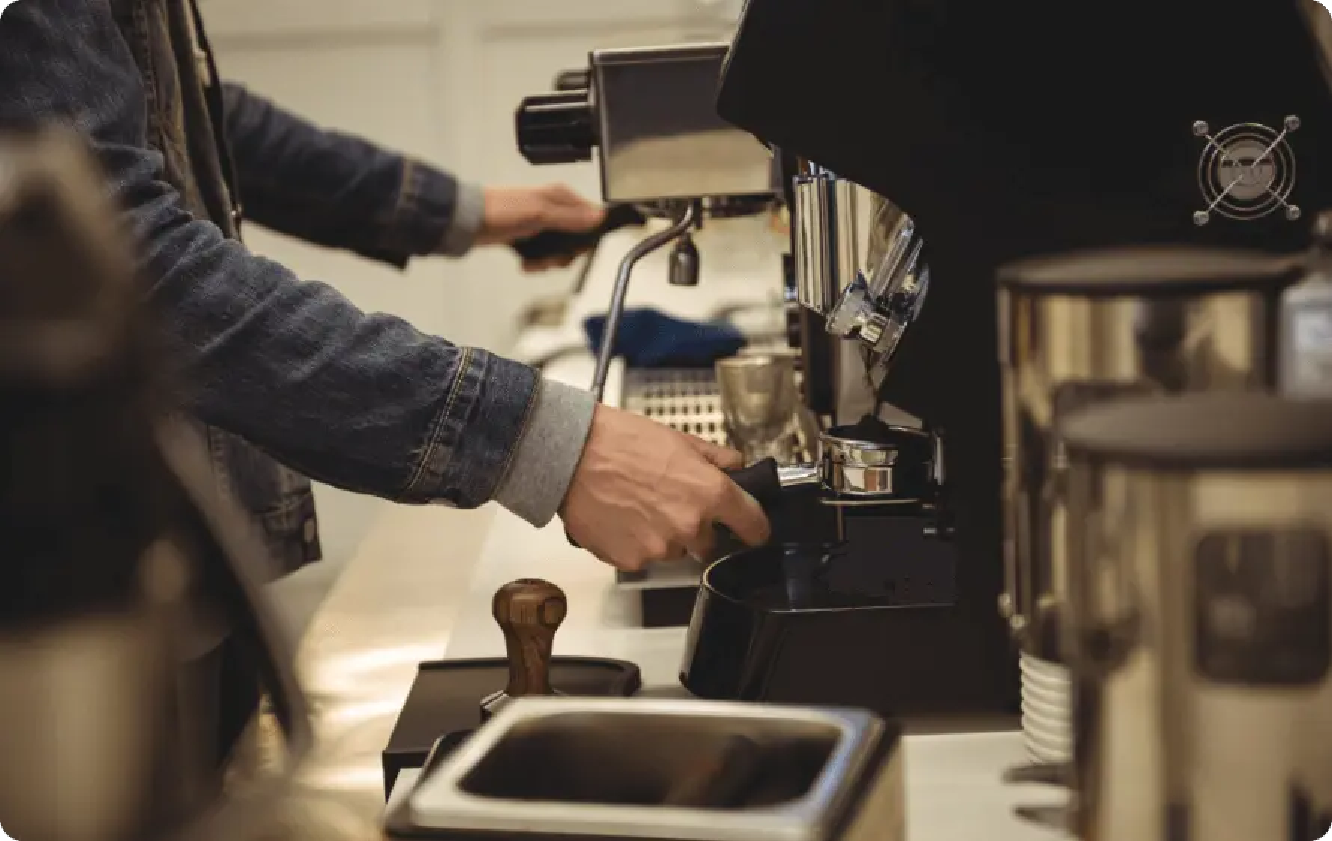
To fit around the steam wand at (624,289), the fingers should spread 0.01 m.
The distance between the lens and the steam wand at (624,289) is 1.96 m.
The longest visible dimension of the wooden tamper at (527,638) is 0.09 m.
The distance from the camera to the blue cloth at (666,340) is 2.59 m.
